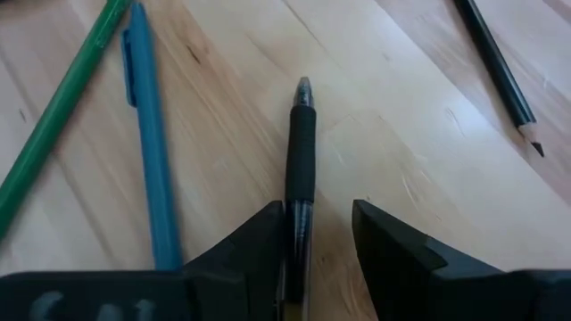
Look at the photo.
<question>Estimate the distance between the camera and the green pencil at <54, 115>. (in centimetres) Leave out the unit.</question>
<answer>11.7</answer>
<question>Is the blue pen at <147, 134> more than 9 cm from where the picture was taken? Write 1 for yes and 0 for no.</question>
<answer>1</answer>
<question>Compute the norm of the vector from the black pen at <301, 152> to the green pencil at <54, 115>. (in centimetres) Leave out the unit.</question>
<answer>10.2</answer>
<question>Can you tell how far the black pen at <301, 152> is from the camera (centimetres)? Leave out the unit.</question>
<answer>11.3</answer>
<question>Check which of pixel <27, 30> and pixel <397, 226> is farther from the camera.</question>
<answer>pixel <27, 30></answer>
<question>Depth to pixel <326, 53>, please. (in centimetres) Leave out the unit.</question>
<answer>14.4</answer>
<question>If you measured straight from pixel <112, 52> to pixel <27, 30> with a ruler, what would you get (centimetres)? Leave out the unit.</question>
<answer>4.1</answer>
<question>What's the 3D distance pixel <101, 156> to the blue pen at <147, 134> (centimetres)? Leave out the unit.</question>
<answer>2.1</answer>
